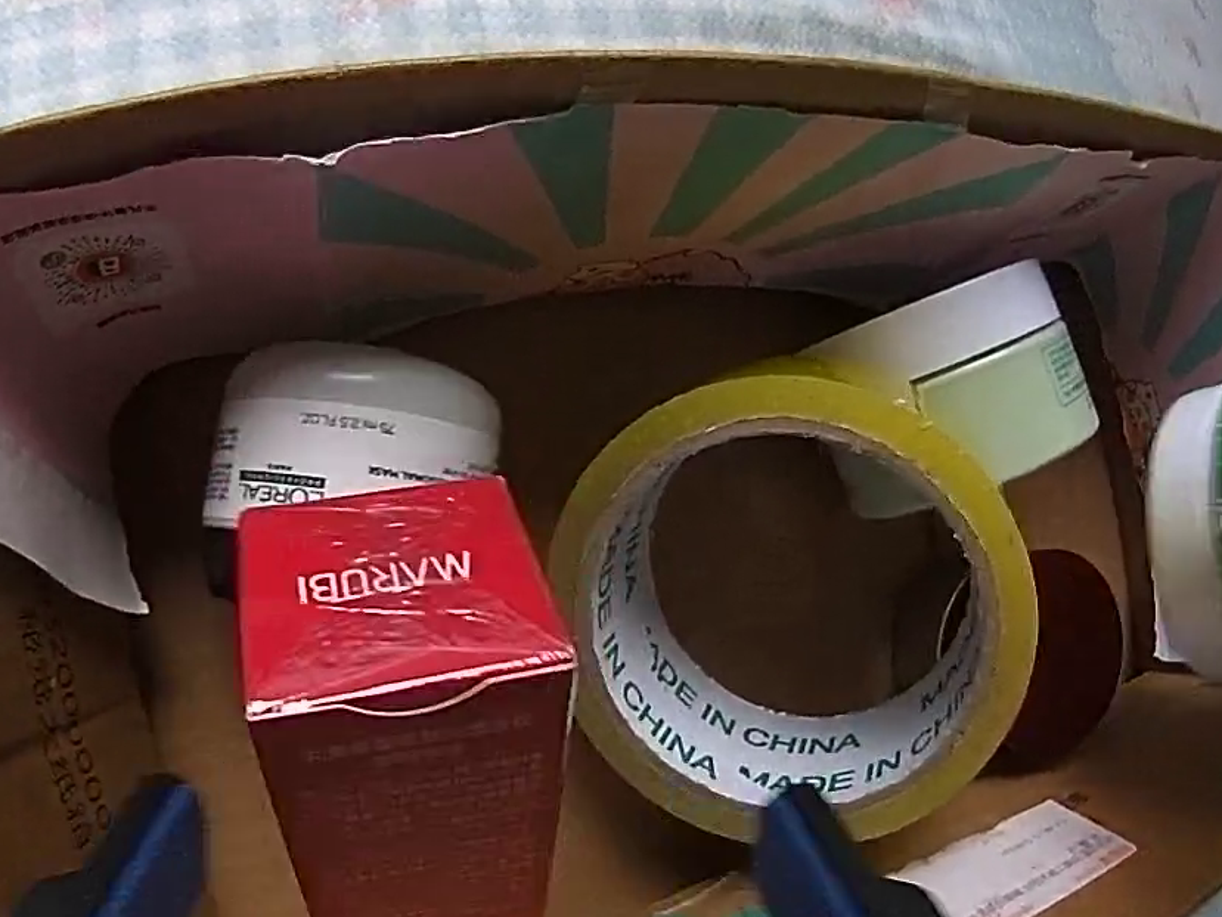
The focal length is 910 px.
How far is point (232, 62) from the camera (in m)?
0.201
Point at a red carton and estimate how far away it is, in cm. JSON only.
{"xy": [406, 656], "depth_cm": 11.1}
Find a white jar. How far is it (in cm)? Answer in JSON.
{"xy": [316, 423], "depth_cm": 15.2}
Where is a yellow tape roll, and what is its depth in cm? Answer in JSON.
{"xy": [701, 749], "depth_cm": 18.7}
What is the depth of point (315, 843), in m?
0.124
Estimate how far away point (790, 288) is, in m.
0.216
